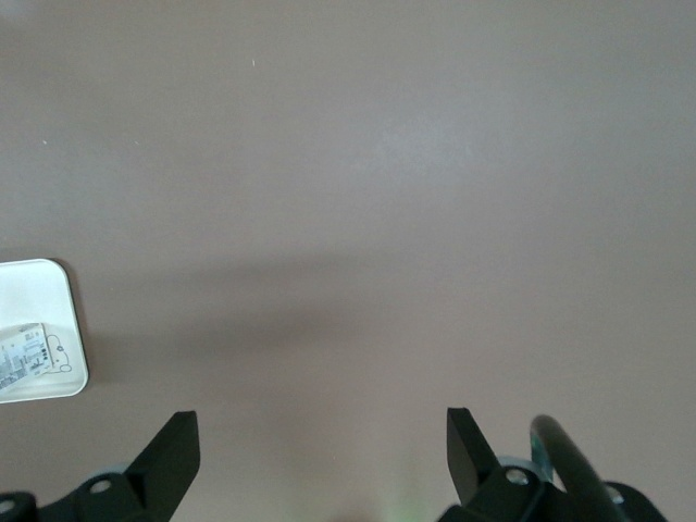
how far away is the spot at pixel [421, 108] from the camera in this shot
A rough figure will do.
around 60 cm
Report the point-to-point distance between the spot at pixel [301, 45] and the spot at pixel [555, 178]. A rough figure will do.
around 41 cm
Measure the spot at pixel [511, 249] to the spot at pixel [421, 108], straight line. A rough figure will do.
around 25 cm
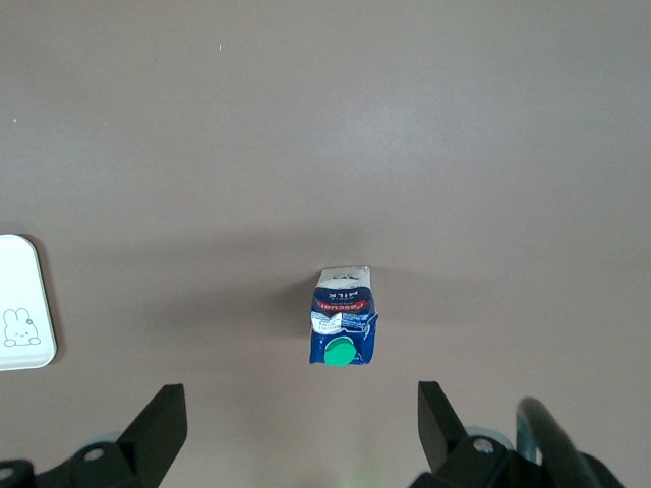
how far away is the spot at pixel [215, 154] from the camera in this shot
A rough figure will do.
around 59 cm
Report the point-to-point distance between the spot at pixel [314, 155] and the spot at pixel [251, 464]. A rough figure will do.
around 54 cm
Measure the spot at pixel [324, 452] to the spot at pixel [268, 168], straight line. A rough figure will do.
around 49 cm
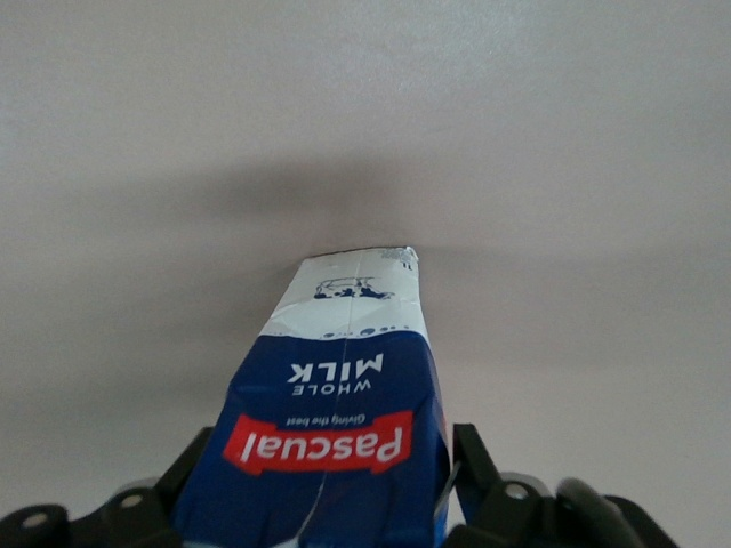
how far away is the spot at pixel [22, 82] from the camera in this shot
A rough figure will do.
around 25 cm
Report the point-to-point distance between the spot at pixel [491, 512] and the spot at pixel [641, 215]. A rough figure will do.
around 24 cm
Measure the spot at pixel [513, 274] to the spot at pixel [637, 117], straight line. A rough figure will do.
around 12 cm
